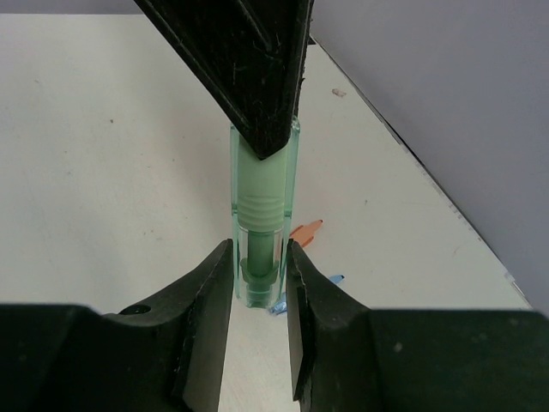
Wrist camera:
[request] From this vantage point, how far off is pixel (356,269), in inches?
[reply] 18.8 in.
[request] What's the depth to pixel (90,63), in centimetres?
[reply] 52.2 cm.
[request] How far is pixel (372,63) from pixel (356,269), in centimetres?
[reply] 47.0 cm.
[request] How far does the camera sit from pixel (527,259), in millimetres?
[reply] 575 mm.
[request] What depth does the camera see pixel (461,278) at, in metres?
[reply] 0.534 m.
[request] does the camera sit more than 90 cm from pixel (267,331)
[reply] No.
